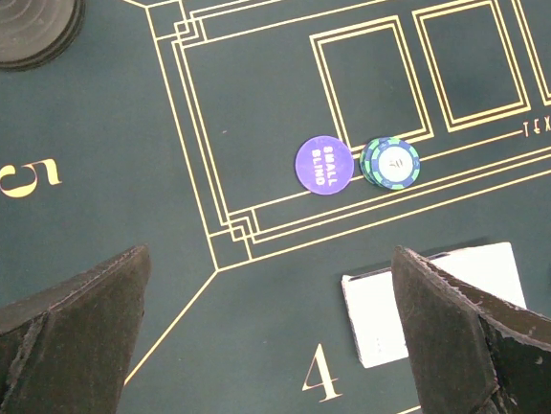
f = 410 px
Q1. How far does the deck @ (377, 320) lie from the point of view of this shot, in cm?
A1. Maybe 31.1 cm.

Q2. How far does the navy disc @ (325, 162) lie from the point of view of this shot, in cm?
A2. Maybe 33.1 cm.

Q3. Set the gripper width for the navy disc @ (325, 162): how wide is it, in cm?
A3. 4.7 cm, roughly.

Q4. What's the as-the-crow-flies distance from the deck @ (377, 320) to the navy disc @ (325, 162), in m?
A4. The distance is about 0.128 m.

